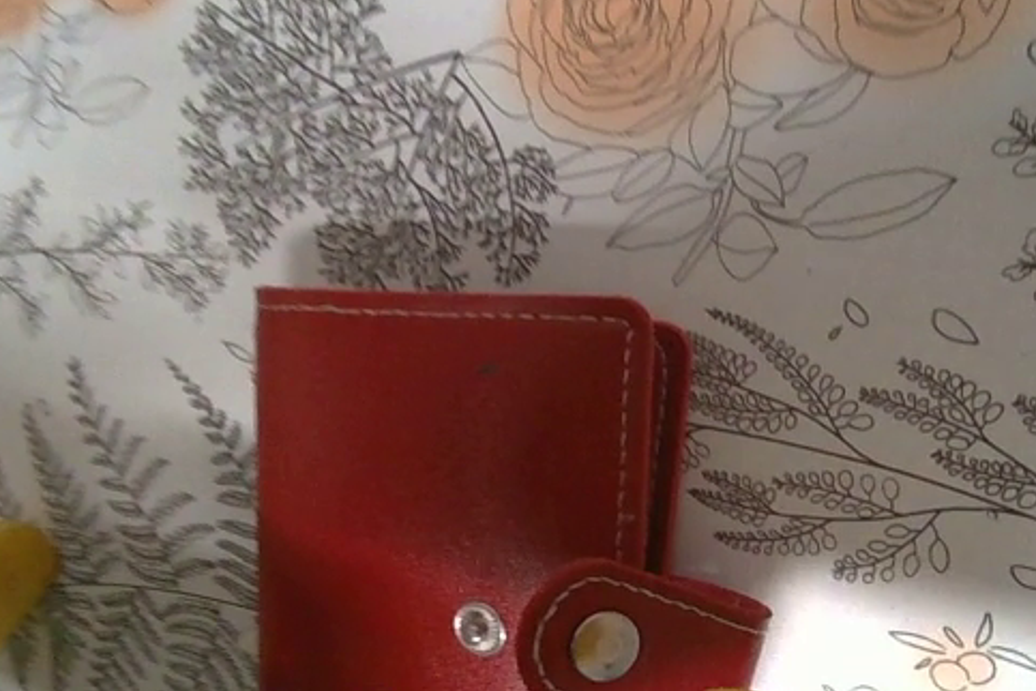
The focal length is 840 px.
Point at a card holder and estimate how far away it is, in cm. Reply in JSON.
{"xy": [470, 453], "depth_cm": 12.6}
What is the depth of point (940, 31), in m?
0.113
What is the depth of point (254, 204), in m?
0.161
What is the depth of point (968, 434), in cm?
11.8
